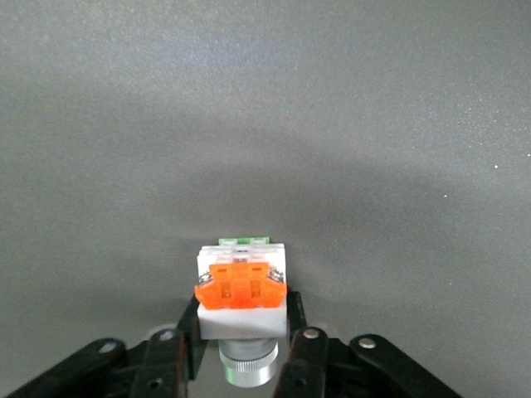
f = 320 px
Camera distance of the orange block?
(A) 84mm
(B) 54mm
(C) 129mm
C
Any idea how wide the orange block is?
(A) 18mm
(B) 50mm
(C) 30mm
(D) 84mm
A
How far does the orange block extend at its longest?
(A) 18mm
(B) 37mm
B
